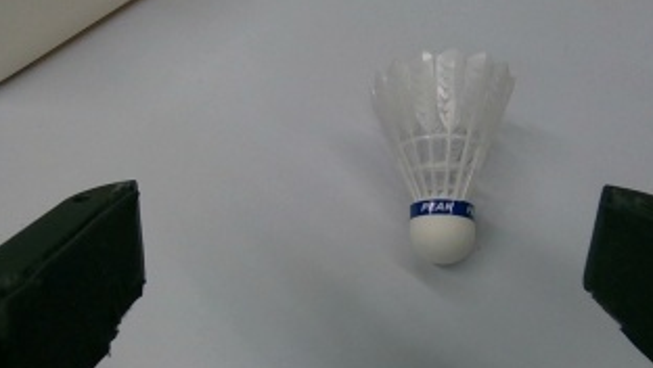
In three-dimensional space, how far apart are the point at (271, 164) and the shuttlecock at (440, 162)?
8.8 cm

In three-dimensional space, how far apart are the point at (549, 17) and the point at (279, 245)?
19.9 cm

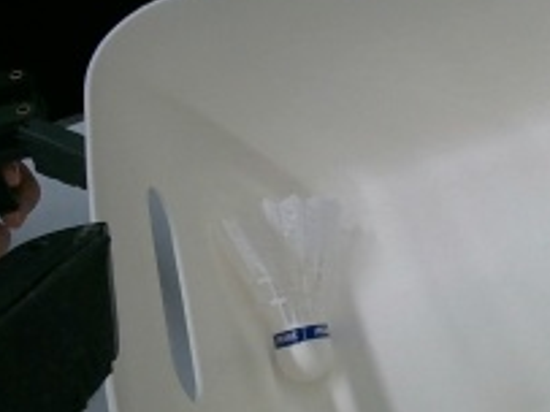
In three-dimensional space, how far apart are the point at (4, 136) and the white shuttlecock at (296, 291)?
14.3 cm

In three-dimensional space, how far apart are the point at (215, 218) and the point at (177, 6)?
9.4 cm

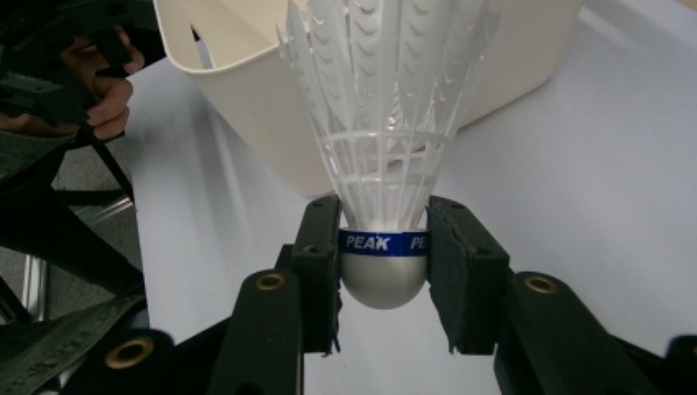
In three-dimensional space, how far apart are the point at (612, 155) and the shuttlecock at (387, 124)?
25.0 cm

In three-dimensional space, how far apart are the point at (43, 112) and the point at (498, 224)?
28.4 cm

